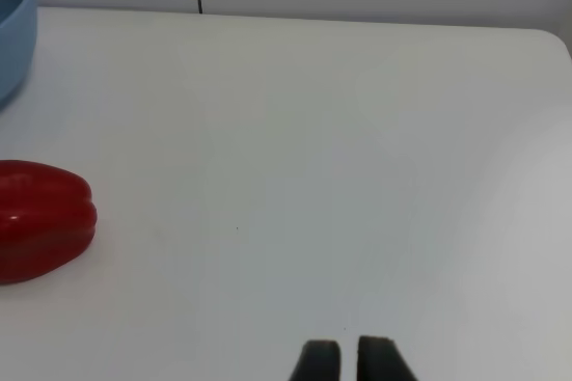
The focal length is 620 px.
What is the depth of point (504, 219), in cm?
46.5
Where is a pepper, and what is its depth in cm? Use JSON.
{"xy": [47, 209], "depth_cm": 39.4}
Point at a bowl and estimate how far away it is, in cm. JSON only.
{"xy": [24, 17], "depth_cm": 49.2}
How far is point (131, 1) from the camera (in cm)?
64.6
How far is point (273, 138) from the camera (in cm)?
52.3
